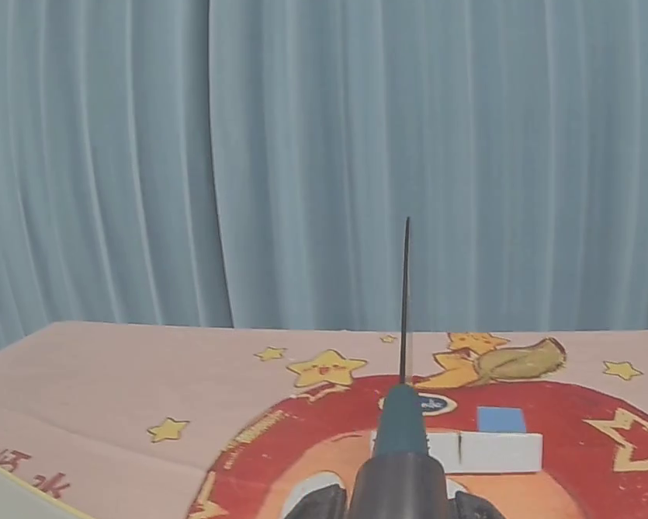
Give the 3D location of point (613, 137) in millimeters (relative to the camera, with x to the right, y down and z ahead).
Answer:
(659, -299, 769)

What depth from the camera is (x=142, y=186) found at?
1124 mm

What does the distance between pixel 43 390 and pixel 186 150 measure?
75.5cm

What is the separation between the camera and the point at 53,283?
137.6 centimetres

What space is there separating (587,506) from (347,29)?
3.431 ft

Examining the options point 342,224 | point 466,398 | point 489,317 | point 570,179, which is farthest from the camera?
point 342,224

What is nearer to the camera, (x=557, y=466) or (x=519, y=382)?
(x=557, y=466)

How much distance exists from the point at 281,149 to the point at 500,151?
1.734 ft

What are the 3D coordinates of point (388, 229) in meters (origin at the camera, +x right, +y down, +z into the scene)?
(0.154, -0.073, 0.967)

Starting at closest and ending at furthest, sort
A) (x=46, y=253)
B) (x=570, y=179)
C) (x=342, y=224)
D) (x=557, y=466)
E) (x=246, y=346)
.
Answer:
(x=557, y=466) → (x=246, y=346) → (x=570, y=179) → (x=342, y=224) → (x=46, y=253)

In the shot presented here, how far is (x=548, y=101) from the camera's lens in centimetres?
78.6

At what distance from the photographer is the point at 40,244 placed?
1.35 metres

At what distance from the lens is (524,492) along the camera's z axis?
0.21 m

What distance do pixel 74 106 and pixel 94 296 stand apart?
623mm

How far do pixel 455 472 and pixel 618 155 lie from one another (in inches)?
34.99

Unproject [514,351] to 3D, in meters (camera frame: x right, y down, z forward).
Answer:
(0.208, 0.101, 0.404)

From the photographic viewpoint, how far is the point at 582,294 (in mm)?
871

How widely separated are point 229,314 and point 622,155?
110.3 cm

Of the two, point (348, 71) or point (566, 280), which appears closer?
point (566, 280)

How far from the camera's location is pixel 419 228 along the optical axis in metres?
0.96

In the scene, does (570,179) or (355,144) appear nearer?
(570,179)

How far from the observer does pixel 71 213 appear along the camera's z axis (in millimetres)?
1275

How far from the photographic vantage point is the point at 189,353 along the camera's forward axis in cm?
48.9
